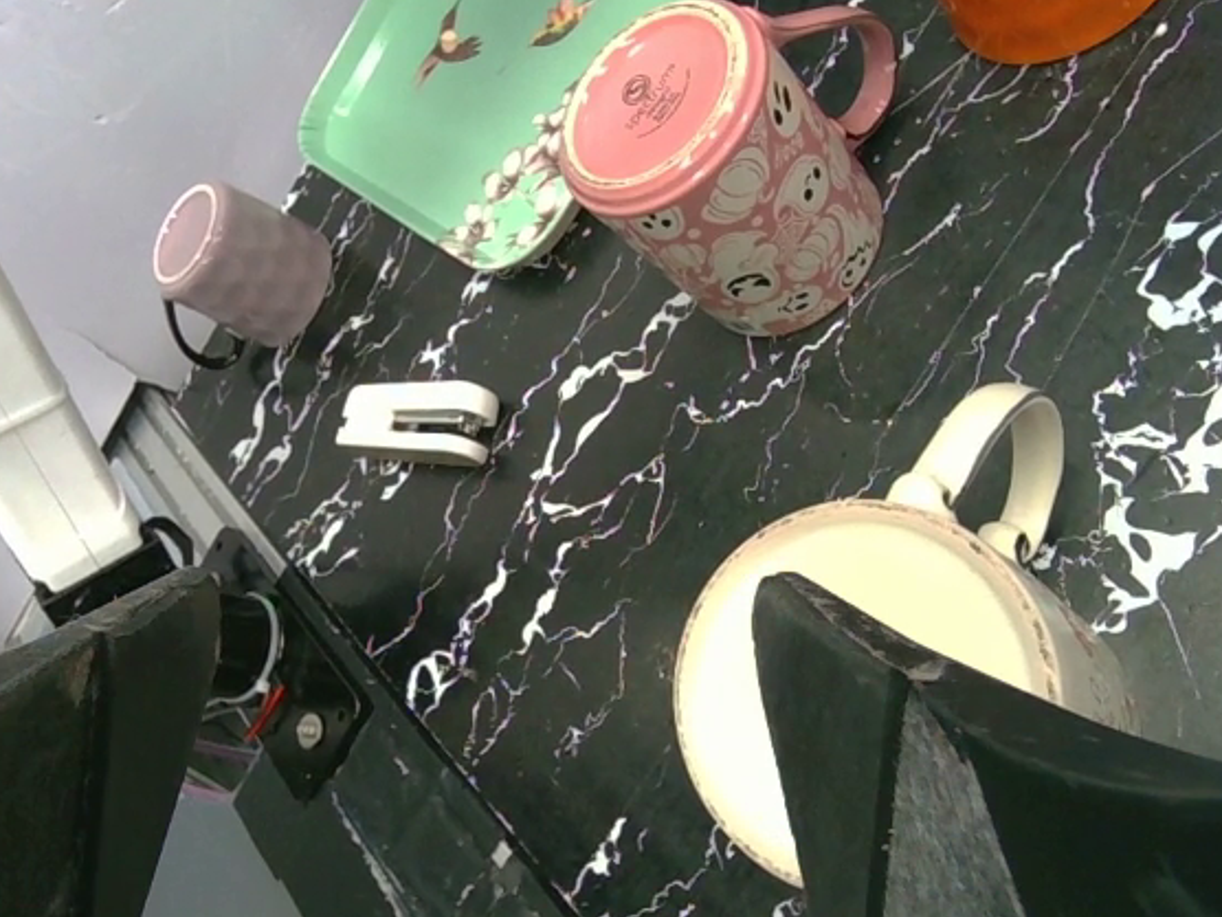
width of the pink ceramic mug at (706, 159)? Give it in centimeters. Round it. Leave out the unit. 12
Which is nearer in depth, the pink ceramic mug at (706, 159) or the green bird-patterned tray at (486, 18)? pink ceramic mug
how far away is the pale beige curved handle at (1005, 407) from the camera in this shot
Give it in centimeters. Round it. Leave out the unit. 27
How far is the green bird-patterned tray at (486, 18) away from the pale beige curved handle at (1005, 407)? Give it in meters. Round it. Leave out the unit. 0.47
